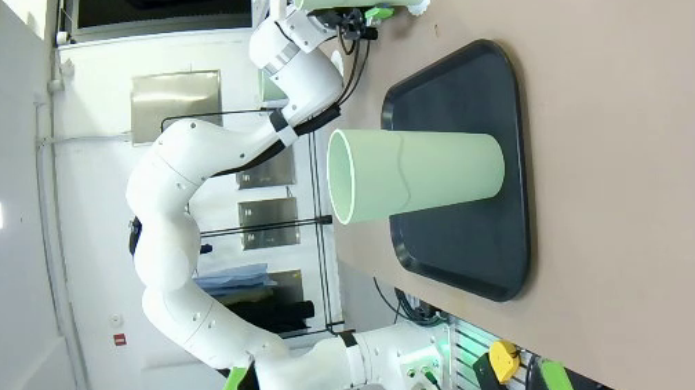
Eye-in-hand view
The estimated width of the mint-green cup at (385,174) is 71 mm.
At full length, the mint-green cup at (385,174) measures close to 170 mm.
In this image, the depth of the mint-green cup at (385,174) is roughly 426 mm.
